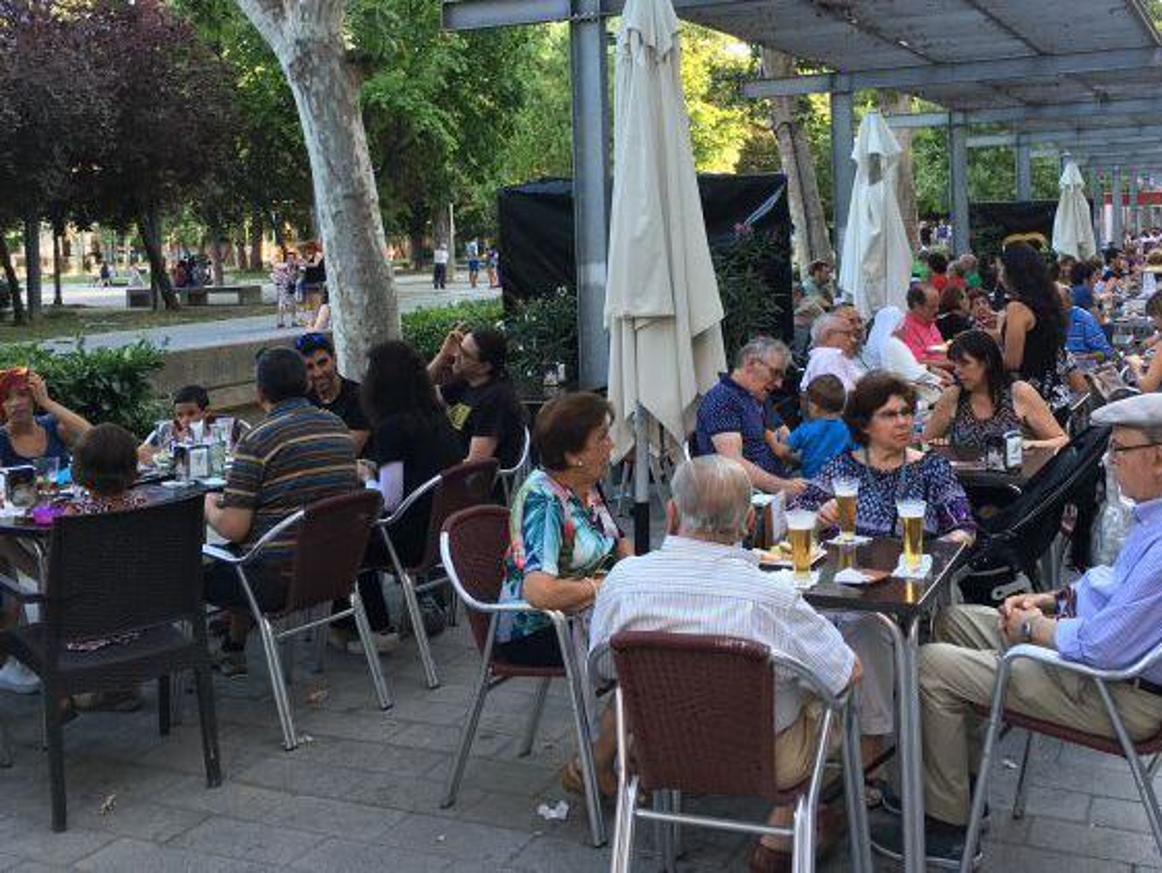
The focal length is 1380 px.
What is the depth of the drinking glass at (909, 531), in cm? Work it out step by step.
Edges: (911, 499), (911, 571)
Real size ≈ 20.7 cm
Size in the image = 571 - 499 = 72 px
Distance = focal length × real size / size in the image = 1380 × 20.7 / 72 = 396.8 cm
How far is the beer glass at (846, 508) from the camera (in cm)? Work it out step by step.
Edges: (845, 477), (845, 540)
Real size ≈ 19.6 cm
Size in the image = 540 - 477 = 63 px
Distance = focal length × real size / size in the image = 1380 × 19.6 / 63 = 429.3 cm
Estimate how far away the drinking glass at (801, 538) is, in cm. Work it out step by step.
Edges: (801, 509), (801, 573)
Real size ≈ 17.8 cm
Size in the image = 573 - 509 = 64 px
Distance = focal length × real size / size in the image = 1380 × 17.8 / 64 = 383.8 cm
